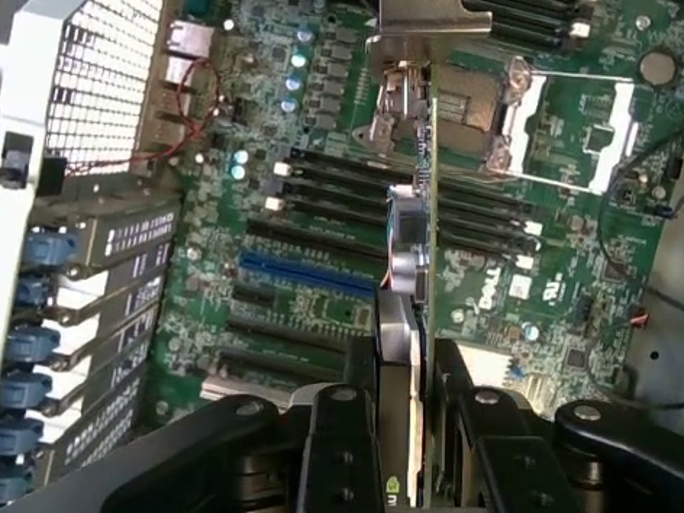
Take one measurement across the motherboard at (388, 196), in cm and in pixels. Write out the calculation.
True span ≈ 29.1 cm
Edges: (171, 159), (658, 242)
Apparent span = √((658 - 171)² + (242 - 159)²) = 494 px
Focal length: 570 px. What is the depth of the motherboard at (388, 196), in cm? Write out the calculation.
Depth = focal length · true span / apparent span = 570 · 29.1 / 494 = 33.6 cm
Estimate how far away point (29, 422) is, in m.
0.235
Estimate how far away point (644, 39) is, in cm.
32.9
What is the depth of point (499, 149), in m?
0.331
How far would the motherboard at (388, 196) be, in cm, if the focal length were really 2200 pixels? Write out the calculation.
Depth = focal length · true span / apparent span = 2200 · 29.1 / 494 = 129.6 cm
